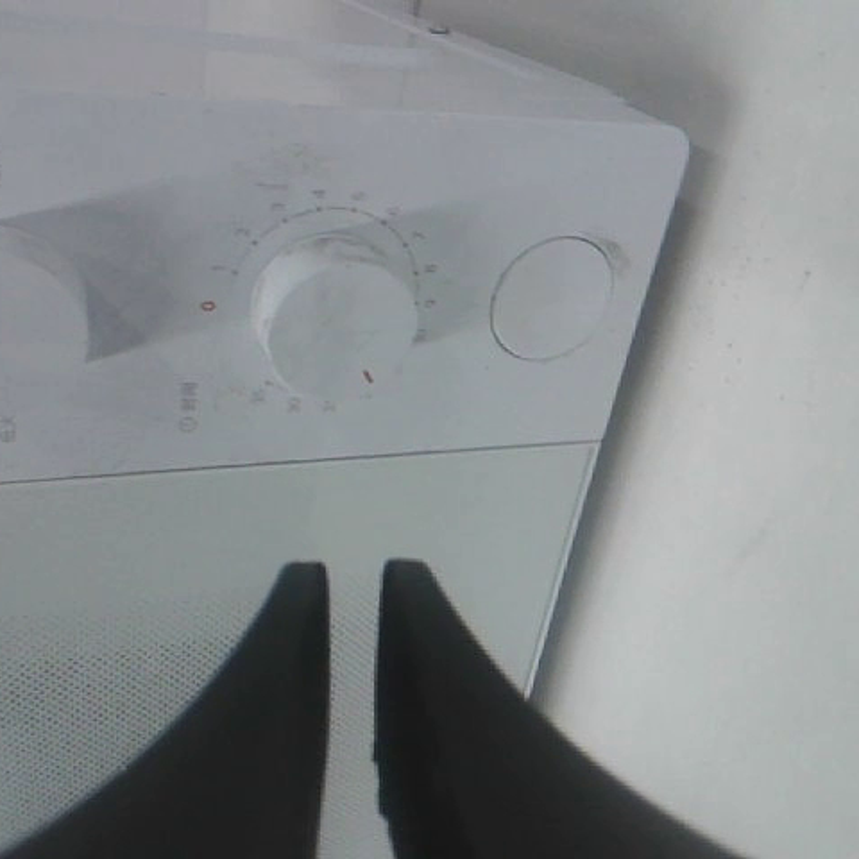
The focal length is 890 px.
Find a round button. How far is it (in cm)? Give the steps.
Position in the image: (552, 296)
Endpoints: (522, 357), (581, 238)
Apparent span = √((581 − 522)² + (357 − 238)²) = 133 px
Actual span ≈ 3.4 cm
Distance = focal length × actual span / apparent span = 890 × 3.4 / 133 = 22.8 cm
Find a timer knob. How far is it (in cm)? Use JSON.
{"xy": [326, 323], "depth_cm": 20.1}
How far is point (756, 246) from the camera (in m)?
0.23
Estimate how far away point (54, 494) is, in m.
0.22
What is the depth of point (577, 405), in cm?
25.6
